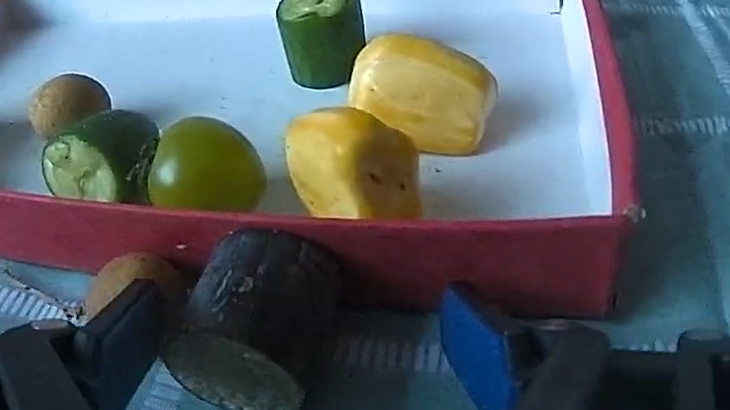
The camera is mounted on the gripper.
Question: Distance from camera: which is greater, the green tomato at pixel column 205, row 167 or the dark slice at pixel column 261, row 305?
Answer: Probably the green tomato.

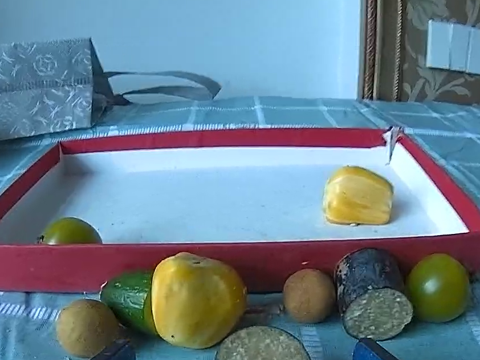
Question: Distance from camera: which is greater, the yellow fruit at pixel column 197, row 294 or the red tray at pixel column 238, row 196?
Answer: Probably the red tray.

